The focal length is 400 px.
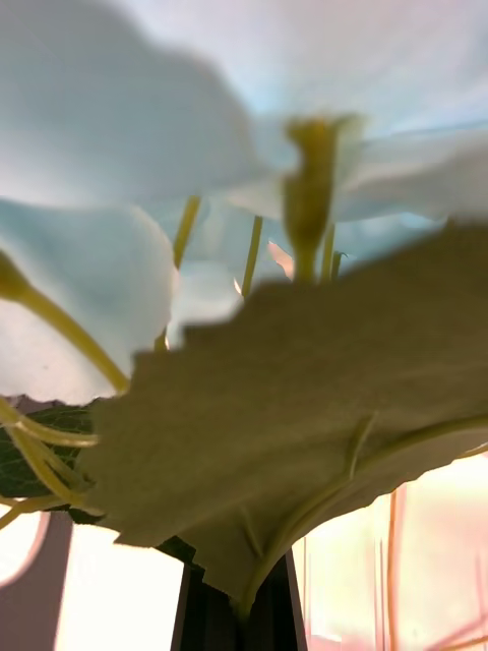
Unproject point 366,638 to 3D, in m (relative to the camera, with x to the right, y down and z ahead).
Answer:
(0.080, 0.201, 0.253)

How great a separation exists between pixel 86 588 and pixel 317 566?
0.742 ft

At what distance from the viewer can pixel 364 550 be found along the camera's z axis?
0.876ft

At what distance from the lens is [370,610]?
25.6cm

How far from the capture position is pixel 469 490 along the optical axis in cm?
25.2

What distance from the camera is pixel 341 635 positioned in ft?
0.84

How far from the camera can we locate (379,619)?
25.3 cm

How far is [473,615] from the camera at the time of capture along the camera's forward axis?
0.778ft

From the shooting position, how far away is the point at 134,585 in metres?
0.35

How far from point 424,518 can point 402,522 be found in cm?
1.4

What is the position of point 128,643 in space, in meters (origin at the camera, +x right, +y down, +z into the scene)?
(-0.098, 0.274, 0.340)

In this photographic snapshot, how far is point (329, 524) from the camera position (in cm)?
28.0

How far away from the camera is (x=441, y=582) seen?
247mm

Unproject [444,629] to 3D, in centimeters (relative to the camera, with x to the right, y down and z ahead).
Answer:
(12.3, 18.5, 24.0)

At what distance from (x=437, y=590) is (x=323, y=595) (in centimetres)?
7.2

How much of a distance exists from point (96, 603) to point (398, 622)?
26.1 cm

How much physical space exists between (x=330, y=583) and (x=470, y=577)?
0.283 feet

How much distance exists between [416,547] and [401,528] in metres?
0.01
